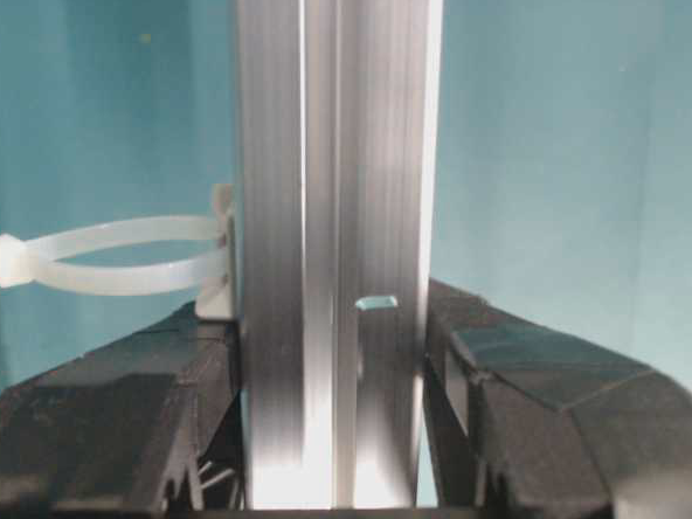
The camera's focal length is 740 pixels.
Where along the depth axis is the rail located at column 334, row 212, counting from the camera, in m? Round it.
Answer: 0.12 m.
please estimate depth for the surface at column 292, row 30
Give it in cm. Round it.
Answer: 11 cm.
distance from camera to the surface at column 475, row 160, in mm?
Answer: 376 mm.
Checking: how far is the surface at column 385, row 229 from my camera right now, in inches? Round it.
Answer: 5 in.
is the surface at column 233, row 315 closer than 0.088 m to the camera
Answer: No.
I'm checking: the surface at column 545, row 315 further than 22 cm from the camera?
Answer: Yes.
